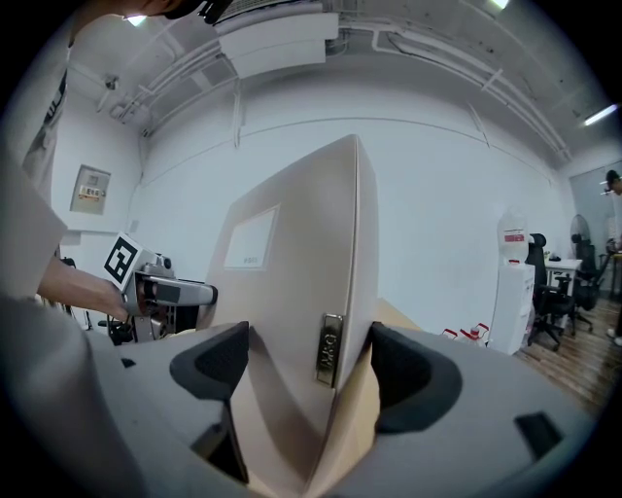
1. What's the depth to the small metal clasp seen at (328, 363), in m?
0.054 m
2. How far do you reckon the small metal clasp seen at (328, 363) is from the surface at (334, 308), in m?
0.024 m
3. What's the front-to-back distance from the surface at (334, 308) to the surface at (442, 187), relative to the camera, in m?
0.775 m
4. How far into the scene is the surface at (198, 255), counting from the camera, in m?
1.030 m
